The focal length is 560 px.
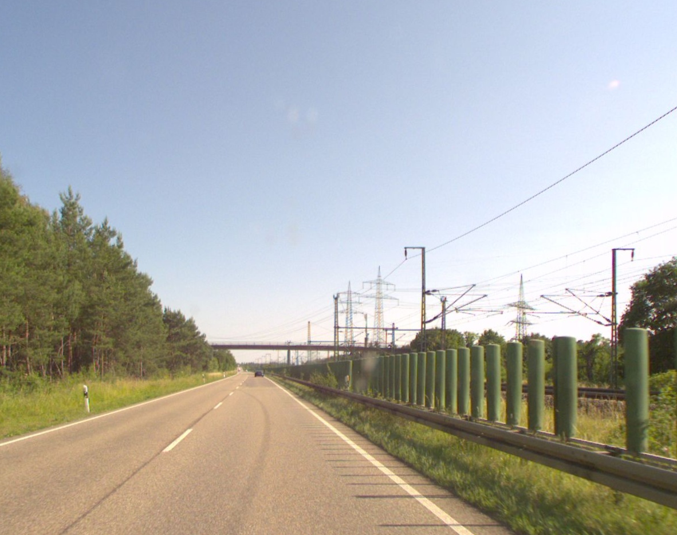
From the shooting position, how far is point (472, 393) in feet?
31.6

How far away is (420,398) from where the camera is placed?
42.1 ft

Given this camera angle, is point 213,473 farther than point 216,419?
No

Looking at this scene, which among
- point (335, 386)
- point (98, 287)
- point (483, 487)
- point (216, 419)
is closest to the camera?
point (483, 487)

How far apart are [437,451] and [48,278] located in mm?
24900

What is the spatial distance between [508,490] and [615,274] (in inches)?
1776

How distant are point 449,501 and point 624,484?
178 cm

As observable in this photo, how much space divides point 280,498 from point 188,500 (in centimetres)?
109

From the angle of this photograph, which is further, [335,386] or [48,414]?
[335,386]

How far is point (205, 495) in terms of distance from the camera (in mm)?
6280

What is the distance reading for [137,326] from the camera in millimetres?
45115

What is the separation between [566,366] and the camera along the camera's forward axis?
7083mm

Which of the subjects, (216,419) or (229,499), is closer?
(229,499)

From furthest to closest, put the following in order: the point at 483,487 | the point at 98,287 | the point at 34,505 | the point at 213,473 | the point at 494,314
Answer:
the point at 494,314 > the point at 98,287 > the point at 213,473 > the point at 483,487 > the point at 34,505

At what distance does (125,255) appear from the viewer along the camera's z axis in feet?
165

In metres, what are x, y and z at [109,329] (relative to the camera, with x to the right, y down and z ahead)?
(-16.76, 4.31, 38.36)

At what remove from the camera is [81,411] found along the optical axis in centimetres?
1902

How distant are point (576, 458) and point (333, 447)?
5.33 m

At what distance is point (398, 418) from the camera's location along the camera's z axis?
14.3m

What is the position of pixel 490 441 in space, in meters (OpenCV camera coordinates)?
(2.13, 2.47, 8.05)

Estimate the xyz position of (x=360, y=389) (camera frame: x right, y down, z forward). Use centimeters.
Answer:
(72, 436, 1992)

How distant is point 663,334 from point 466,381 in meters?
76.0

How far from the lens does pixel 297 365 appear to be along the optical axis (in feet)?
168
